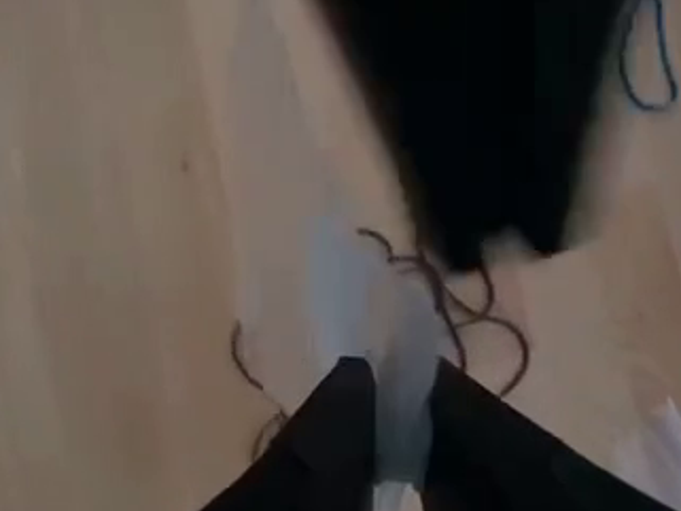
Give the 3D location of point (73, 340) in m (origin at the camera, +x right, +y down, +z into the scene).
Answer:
(-0.115, 0.036, 0.293)

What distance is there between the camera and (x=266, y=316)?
308mm

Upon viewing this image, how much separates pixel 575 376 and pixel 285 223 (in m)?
0.155

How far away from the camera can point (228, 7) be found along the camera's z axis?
1.089 feet

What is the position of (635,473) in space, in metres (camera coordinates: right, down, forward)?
(0.138, 0.103, 0.320)

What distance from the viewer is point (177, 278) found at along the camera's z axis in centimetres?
30.5

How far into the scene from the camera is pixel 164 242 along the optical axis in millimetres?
306

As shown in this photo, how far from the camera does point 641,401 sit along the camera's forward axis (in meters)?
0.327

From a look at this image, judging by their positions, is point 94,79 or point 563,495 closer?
point 563,495

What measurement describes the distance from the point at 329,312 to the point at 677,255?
0.179m

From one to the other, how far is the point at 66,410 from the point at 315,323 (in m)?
0.112

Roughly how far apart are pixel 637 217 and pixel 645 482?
12.8cm

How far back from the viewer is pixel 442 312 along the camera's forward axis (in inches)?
12.62

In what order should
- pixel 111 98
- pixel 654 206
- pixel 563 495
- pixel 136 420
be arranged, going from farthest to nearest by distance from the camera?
pixel 654 206
pixel 111 98
pixel 136 420
pixel 563 495

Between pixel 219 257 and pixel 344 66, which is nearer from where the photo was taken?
pixel 219 257

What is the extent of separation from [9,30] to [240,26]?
0.347 ft

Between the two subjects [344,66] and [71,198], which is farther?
[344,66]

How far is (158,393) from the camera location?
29.4cm

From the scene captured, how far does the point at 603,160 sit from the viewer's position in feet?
1.143

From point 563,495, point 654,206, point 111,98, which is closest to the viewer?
point 563,495

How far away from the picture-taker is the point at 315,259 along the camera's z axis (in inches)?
12.44

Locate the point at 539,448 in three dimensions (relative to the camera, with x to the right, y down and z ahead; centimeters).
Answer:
(2.1, 2.1, 7.3)

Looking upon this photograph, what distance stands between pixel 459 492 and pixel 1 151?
0.287 m
